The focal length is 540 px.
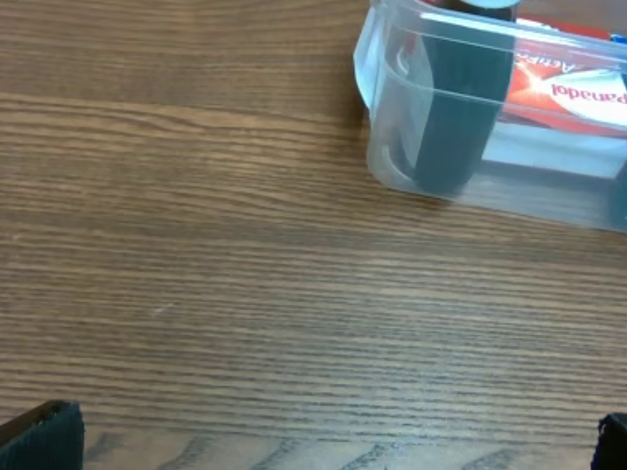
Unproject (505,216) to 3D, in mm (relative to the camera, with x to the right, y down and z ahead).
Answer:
(90, -9, 248)

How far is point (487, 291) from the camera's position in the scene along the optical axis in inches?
8.86

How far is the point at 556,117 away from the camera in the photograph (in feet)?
0.701

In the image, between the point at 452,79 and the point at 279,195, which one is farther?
the point at 279,195

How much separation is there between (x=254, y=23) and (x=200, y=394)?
0.220 meters

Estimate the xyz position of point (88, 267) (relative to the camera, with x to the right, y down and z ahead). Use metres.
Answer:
(-0.091, 0.013, 0.220)

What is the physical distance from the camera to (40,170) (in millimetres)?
247

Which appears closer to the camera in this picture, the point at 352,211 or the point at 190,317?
the point at 190,317

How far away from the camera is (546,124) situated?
21.5 cm

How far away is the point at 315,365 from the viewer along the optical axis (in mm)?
202

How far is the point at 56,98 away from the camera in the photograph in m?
0.274

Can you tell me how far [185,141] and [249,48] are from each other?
77 mm

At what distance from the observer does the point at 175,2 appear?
32.6 cm

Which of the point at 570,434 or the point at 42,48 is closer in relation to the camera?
the point at 570,434

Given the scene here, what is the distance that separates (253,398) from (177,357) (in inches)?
1.29

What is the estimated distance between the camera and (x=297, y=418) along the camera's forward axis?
19.1 centimetres

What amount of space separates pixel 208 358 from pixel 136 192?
0.087 m
